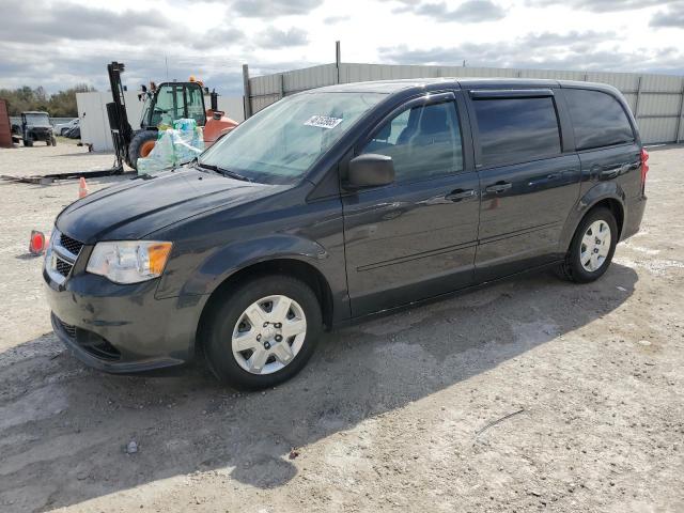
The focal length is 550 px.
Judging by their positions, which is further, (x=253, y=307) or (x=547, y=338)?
(x=547, y=338)

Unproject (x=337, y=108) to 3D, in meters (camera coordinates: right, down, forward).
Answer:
(-0.03, -1.04, 3.83)

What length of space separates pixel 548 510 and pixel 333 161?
7.11 feet

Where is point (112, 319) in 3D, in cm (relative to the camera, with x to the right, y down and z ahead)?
(-120, 33, 285)

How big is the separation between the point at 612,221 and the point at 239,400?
12.6 ft

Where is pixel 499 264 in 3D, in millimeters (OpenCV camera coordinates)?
(1241, 63, 4293)

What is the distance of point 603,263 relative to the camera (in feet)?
17.0

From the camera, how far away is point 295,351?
11.0 ft

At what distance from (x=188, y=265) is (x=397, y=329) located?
6.16ft

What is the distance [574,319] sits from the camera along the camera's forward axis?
14.4 ft

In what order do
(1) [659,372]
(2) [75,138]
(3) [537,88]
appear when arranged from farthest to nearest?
(2) [75,138] → (3) [537,88] → (1) [659,372]

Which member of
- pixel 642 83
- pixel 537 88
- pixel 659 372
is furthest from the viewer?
pixel 642 83

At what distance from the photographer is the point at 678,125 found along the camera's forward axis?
24.7m

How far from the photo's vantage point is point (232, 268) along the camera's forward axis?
2.98m

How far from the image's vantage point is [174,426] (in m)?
2.99

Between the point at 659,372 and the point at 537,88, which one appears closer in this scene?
the point at 659,372

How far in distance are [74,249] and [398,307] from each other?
2068 mm

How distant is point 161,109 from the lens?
14117 millimetres

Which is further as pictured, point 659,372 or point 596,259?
point 596,259

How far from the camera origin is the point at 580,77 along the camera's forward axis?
2134 centimetres

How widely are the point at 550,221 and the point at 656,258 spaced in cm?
235

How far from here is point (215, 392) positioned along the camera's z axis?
3314 mm

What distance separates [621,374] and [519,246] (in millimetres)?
1252
